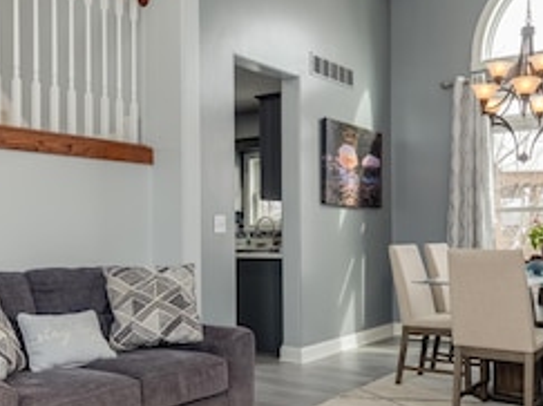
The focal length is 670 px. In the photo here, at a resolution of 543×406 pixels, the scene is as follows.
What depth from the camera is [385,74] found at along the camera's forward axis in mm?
7123

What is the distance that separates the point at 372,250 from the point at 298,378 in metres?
2.16

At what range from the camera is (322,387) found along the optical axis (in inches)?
180

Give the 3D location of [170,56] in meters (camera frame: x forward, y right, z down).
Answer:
(3.90, -0.59, -0.84)

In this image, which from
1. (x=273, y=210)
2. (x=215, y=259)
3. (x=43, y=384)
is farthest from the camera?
(x=273, y=210)

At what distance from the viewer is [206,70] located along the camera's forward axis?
4.67 meters

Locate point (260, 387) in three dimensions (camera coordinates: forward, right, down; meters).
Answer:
(4.54, -0.09, 1.26)

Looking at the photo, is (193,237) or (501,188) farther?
(501,188)

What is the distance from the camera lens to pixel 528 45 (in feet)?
15.2

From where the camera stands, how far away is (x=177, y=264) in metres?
3.83

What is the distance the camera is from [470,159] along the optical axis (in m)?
6.58

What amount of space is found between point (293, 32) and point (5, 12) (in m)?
2.29

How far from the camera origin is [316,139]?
19.3ft

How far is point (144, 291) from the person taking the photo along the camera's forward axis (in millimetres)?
3215

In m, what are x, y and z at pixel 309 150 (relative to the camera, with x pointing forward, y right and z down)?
(5.79, 0.30, -0.44)

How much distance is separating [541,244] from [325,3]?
2.78 m

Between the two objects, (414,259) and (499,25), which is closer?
(414,259)

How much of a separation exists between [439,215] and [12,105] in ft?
14.9

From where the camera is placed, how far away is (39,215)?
3.37 m

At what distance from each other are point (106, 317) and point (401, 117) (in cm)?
469

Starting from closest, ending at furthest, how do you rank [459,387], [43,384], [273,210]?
1. [43,384]
2. [459,387]
3. [273,210]

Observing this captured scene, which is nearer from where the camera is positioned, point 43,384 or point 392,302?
point 43,384

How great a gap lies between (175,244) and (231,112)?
4.33 ft
